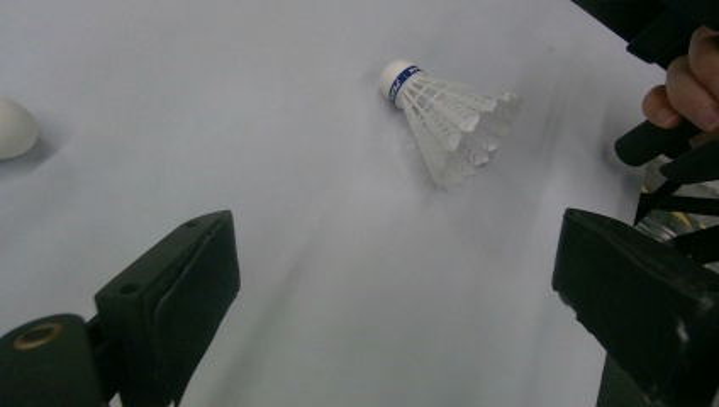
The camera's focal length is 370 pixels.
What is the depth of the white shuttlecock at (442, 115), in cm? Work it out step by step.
Real size ~ 4.6 cm
Edges: (427, 166), (453, 83)
Size in pixels = sqrt((453 - 427)**2 + (166 - 83)**2) = 87 px
Distance = focal length * real size / size in pixels = 370 * 4.6 / 87 = 19.6 cm
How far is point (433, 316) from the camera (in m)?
0.188
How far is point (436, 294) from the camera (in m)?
0.194
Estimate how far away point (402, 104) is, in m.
0.216
